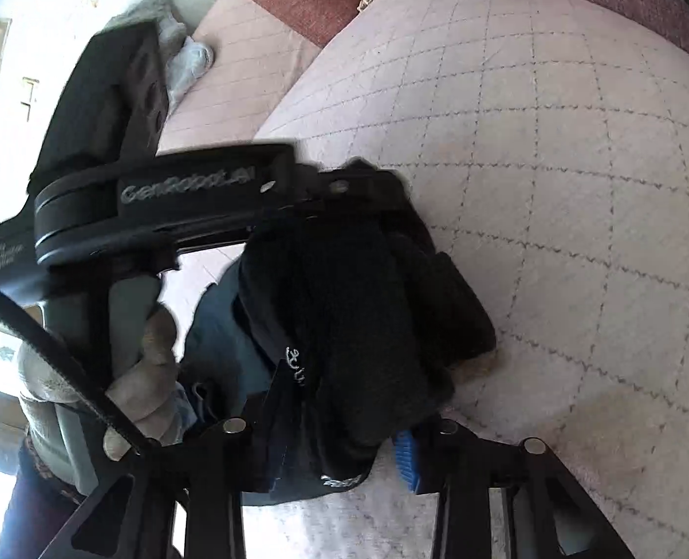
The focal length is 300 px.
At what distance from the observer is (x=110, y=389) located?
0.089m

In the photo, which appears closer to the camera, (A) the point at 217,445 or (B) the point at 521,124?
(A) the point at 217,445

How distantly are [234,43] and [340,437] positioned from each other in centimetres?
52.6

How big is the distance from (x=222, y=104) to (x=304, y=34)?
186mm

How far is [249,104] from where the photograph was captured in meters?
0.437

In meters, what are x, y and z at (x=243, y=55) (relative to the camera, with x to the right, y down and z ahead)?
(-0.158, -0.360, 0.364)

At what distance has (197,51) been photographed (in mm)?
337

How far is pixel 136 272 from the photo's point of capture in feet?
0.316

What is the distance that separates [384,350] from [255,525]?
0.184 metres

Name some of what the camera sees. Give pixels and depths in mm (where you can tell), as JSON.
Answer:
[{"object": "quilted pink bed cover", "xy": [562, 172]}, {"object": "black pants", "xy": [366, 305], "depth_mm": 97}, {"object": "grey blanket", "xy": [184, 54], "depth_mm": 336}]

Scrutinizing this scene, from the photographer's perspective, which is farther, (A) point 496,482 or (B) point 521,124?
(B) point 521,124

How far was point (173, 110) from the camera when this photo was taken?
42.1cm

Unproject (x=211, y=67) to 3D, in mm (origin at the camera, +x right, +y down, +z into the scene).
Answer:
(-215, -353, 370)

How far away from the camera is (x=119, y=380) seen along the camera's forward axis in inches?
3.61

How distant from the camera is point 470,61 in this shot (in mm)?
127

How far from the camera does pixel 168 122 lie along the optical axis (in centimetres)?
43.7

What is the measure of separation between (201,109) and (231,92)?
0.067 meters

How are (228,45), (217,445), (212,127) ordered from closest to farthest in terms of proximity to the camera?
(217,445), (228,45), (212,127)
